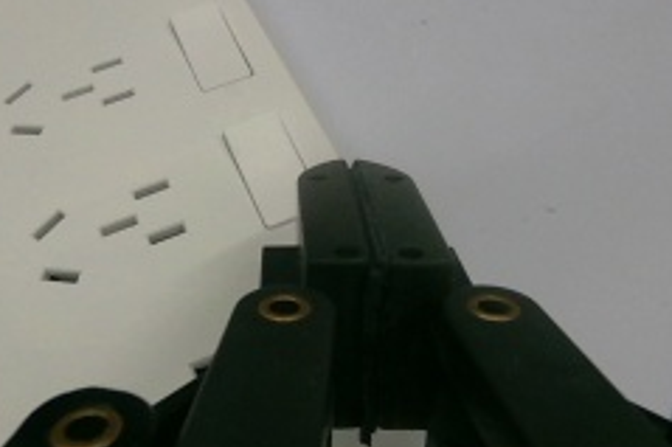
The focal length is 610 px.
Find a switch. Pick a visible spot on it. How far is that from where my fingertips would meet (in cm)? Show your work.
Where the fingertips would meet: at (361, 252), depth ≈ 11.2 cm
Switch: at (203, 37), depth ≈ 16.4 cm
Forward = object depth - fingertip depth = 16.4 - 11.2 = 5.2 cm
Right of the fingertips ≈ -3.7 cm
Down from the fingertips ≈ -5.7 cm
Distance = √(forward² + right² + down²) = √(5.2² + (-3.7)² + (-5.7)²) = 8.6 cm
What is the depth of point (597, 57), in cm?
18.5
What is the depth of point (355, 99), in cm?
18.2
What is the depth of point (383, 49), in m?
0.193
